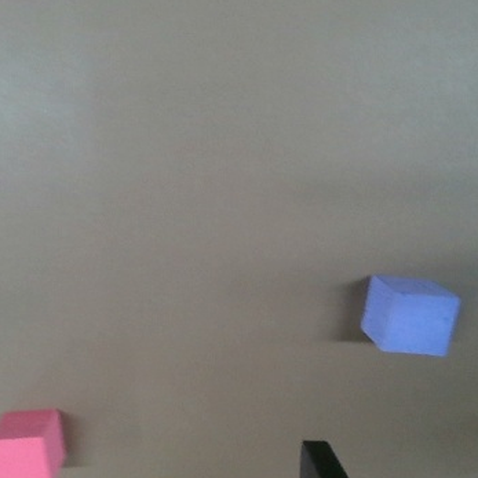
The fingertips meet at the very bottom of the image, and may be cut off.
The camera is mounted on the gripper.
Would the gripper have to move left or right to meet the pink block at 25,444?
Left, judging by the image.
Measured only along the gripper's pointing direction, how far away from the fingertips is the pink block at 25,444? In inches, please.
About 14.2 inches along the axis.
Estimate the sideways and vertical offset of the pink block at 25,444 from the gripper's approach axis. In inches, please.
It's 5.7 inches left and 5.9 inches down.
